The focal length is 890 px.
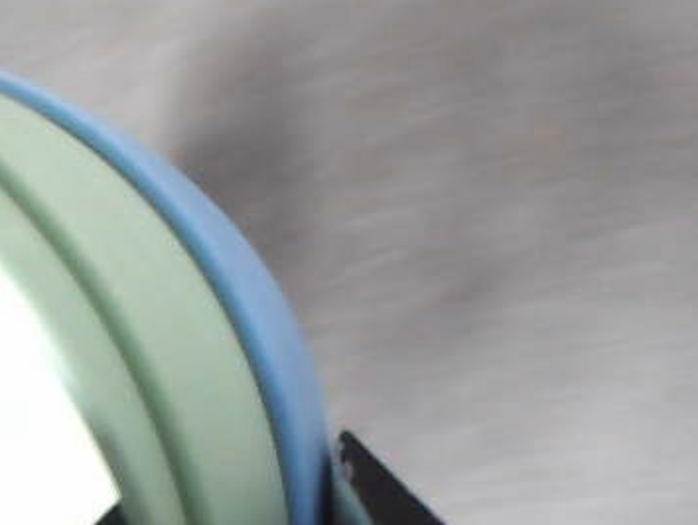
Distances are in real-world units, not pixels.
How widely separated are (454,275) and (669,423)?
0.209ft

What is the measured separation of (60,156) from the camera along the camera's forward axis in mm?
101

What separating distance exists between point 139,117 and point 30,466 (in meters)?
0.164

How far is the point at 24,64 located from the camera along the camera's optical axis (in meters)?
0.306

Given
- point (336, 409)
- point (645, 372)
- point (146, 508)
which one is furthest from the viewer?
point (336, 409)

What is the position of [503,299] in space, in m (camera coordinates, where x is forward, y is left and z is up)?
(0.238, -0.040, -0.010)

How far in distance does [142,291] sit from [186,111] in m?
0.194

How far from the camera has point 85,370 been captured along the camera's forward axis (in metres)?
0.082

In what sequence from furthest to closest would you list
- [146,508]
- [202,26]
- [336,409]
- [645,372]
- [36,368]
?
[202,26] → [336,409] → [645,372] → [36,368] → [146,508]

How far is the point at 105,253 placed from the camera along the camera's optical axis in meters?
0.093

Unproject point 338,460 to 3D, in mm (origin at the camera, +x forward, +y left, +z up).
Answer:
(123, 1, -27)

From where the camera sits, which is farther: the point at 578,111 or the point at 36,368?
the point at 578,111

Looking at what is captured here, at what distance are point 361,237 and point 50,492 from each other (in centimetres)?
12.9

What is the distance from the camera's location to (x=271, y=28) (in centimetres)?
27.3

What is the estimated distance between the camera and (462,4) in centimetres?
25.3

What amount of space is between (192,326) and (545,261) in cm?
15.1

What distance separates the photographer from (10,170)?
0.091 meters

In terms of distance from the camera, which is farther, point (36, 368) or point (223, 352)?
point (36, 368)

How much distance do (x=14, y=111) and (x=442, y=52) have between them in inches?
6.56

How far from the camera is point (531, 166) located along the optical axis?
0.788ft

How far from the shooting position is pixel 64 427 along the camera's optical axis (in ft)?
0.470

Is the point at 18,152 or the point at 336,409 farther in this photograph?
the point at 336,409

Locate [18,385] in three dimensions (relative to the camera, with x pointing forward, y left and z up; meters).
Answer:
(0.143, 0.055, -0.020)
